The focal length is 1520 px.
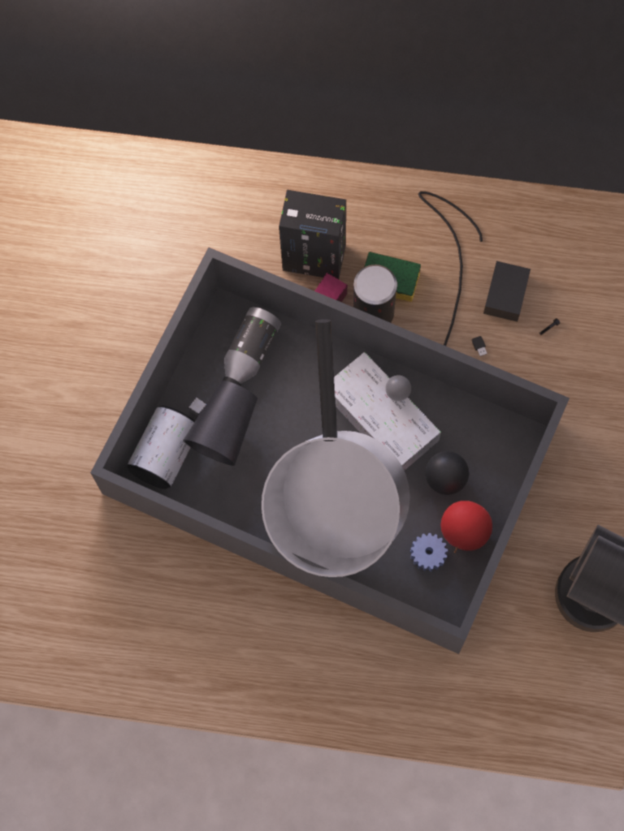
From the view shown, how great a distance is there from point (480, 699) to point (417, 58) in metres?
1.024

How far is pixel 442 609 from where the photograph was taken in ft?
7.528

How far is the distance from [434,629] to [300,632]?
22.0cm

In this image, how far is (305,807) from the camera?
311.6cm

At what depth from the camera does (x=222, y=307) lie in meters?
2.454

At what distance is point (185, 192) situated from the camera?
8.276ft

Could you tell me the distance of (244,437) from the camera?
238.5cm

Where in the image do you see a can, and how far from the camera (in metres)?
(375,291), 2.330 metres

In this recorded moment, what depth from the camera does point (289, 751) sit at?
3152 millimetres

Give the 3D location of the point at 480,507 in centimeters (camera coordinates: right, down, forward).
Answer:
(25.2, 13.8, 227.9)

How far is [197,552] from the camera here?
7.649 feet

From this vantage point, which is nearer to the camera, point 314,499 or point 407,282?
point 314,499

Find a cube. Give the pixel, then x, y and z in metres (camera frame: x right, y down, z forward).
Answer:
(332, 288), at (0.033, -0.202, 2.422)

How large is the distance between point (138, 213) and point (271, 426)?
434 millimetres

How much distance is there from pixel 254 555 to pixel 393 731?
0.330 metres

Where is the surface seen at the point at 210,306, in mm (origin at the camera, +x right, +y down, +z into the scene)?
(-164, -176, 2455)

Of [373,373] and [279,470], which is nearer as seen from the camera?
[279,470]

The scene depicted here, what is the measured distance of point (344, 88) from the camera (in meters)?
2.586
